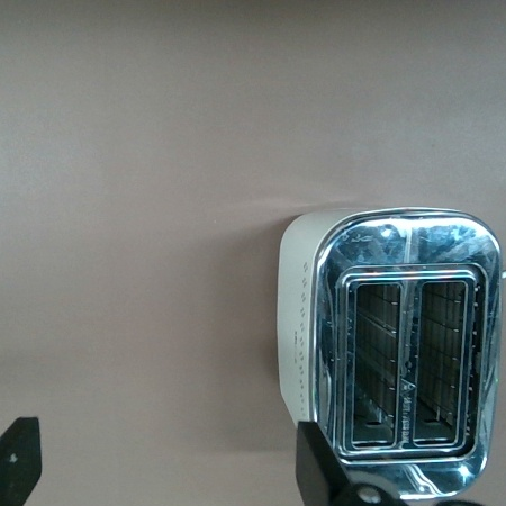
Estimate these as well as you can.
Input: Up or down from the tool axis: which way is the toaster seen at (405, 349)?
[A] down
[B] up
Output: A
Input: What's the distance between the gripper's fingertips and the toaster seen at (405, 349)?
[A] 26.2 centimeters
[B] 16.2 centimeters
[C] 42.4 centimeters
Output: A
